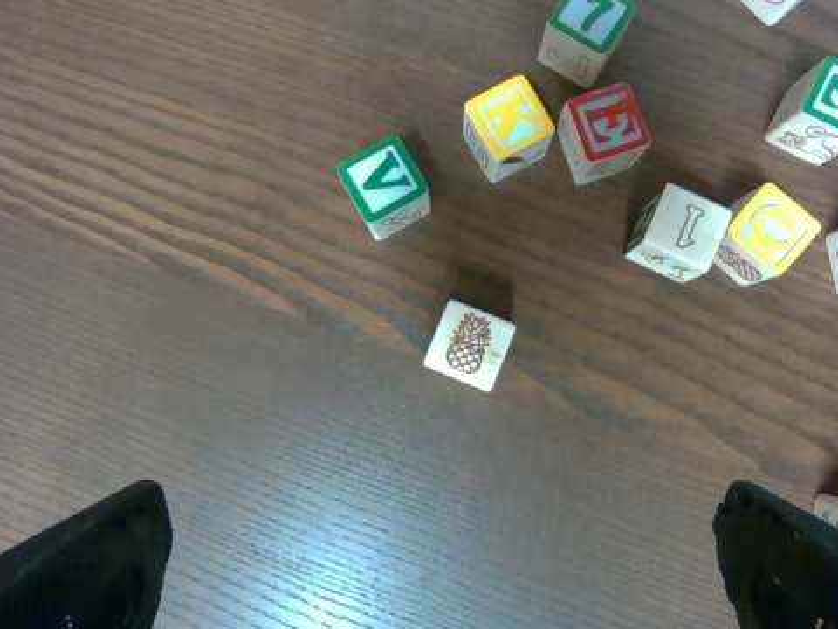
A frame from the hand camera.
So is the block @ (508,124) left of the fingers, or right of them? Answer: right
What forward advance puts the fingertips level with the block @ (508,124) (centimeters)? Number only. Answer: 18.3
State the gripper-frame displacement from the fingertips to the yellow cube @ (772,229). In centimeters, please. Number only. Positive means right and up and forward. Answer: 14.0, 0.1, 15.7
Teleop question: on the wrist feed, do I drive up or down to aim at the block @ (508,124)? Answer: up
